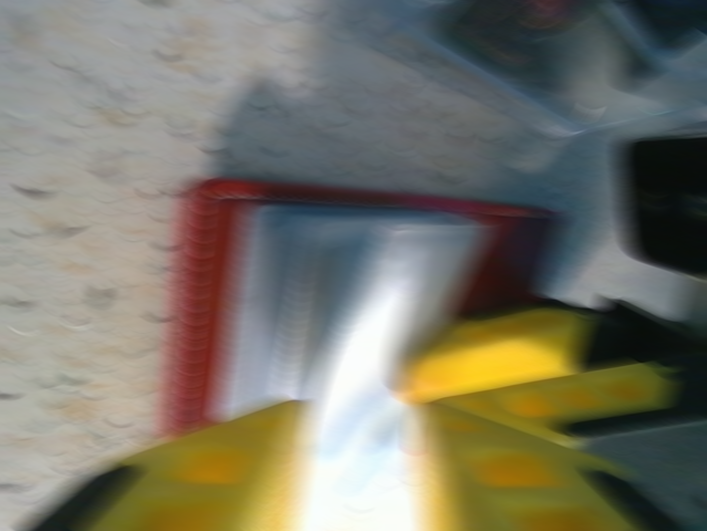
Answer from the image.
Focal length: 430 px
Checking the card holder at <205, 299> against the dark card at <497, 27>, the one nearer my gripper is the card holder.
